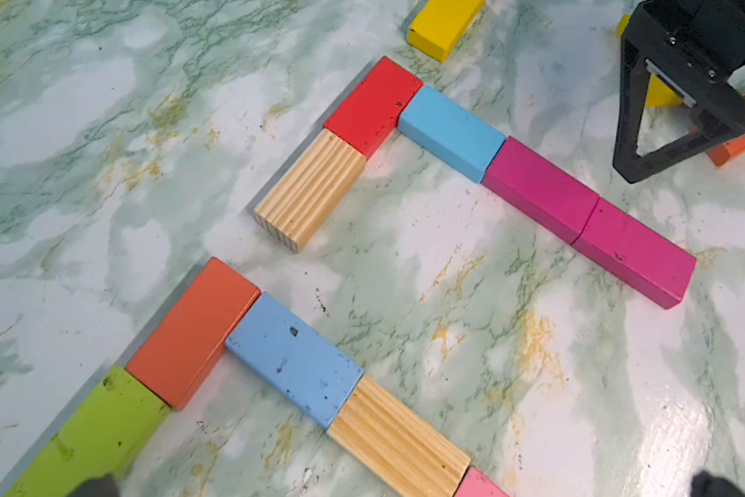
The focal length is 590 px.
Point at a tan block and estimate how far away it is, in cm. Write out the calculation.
Position in the image: (309, 191)
Edges: (273, 234), (349, 145)
Span in the image = sqrt((349 - 273)^2 + (234 - 145)^2) = 117 px
True span: about 6.2 cm
Distance = focal length * true span / span in the image = 590 * 6.2 / 117 = 31.3 cm
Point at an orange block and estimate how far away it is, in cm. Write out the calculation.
Position in the image: (174, 363)
Edges: (169, 311), (221, 353)
Span in the image = sqrt((221 - 169)^2 + (353 - 311)^2) = 67 px
True span: about 3.1 cm
Distance = focal length * true span / span in the image = 590 * 3.1 / 67 = 27.3 cm
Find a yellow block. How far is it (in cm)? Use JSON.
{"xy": [444, 18], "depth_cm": 37.7}
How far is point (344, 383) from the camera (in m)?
0.271
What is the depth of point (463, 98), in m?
0.369
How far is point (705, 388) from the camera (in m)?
0.306
